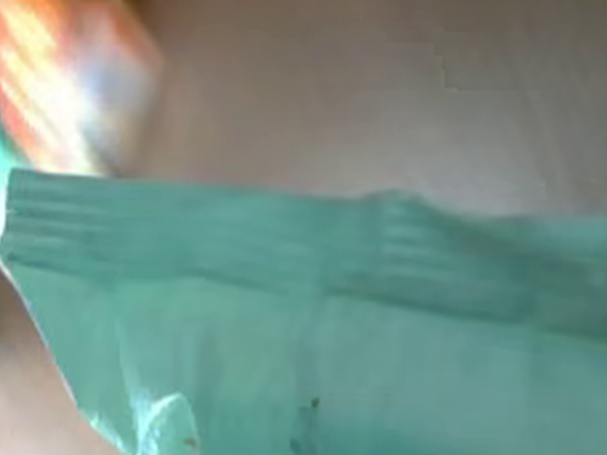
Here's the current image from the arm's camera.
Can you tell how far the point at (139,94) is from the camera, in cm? 24.3 cm.
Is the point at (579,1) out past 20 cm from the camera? No.
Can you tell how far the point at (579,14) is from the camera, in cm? 11.1 cm.
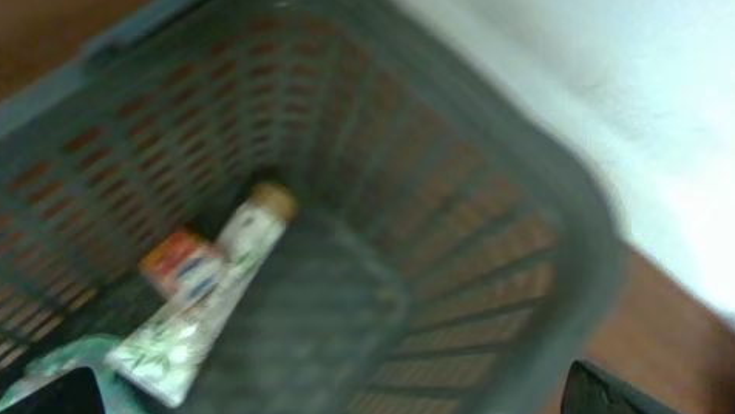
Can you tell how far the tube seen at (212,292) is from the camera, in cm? 44.3 cm.
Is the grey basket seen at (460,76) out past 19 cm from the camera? Yes.
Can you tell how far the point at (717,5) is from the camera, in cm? 41.7 cm.
